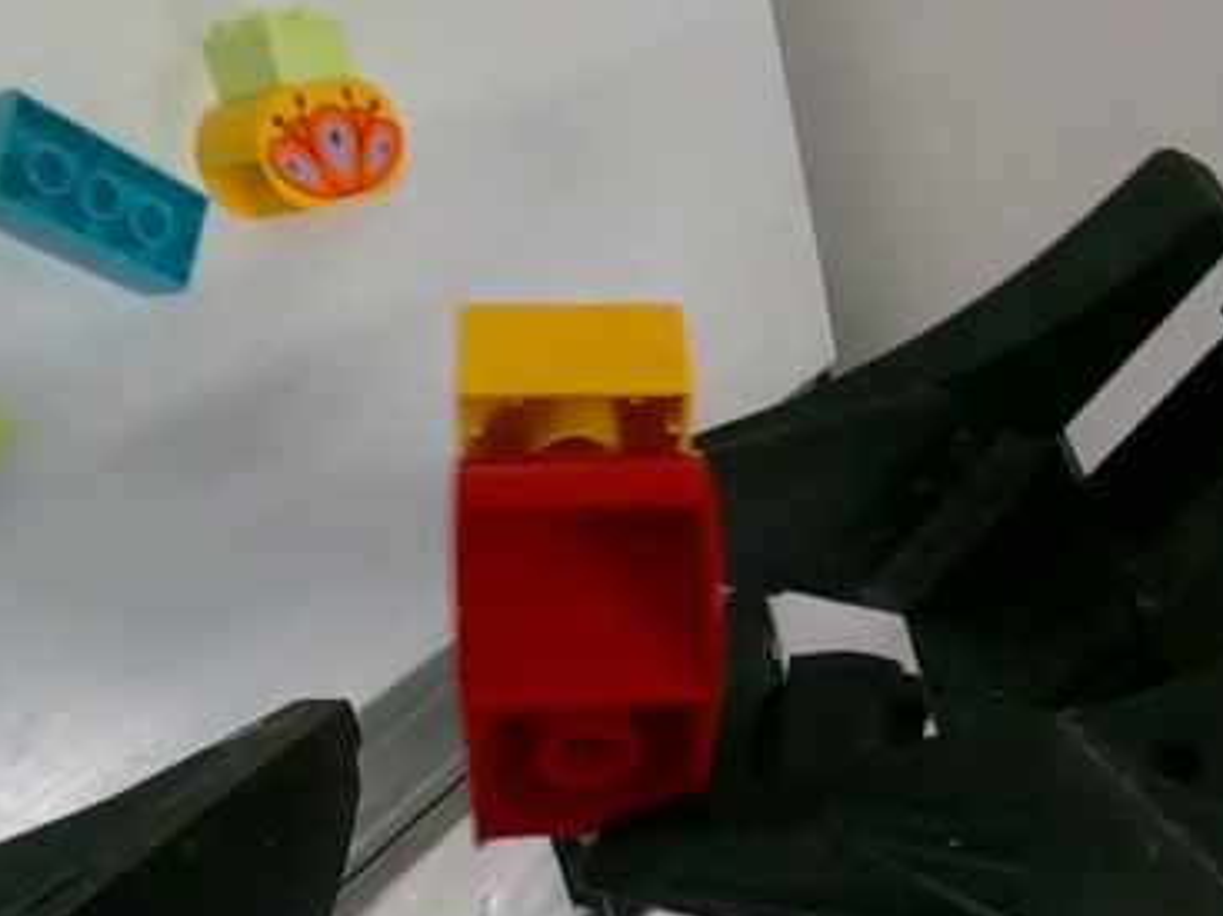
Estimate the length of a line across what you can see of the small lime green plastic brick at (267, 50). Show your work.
True size ≈ 4.4 cm
Endpoints: (206, 63), (343, 36)
Apparent size = √((343 − 206)² + (63 − 36)²) = 140 px
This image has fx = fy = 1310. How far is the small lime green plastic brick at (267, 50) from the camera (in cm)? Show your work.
Depth = focal length × true size ÷ apparent size = 1310 × 4.4 ÷ 140 = 41.2 cm
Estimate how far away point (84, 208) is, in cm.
36.6
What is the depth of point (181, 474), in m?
0.421
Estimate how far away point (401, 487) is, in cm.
50.2
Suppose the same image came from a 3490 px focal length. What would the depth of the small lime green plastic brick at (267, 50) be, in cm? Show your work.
Depth = focal length × true size ÷ apparent size = 3490 × 4.4 ÷ 140 = 109.7 cm
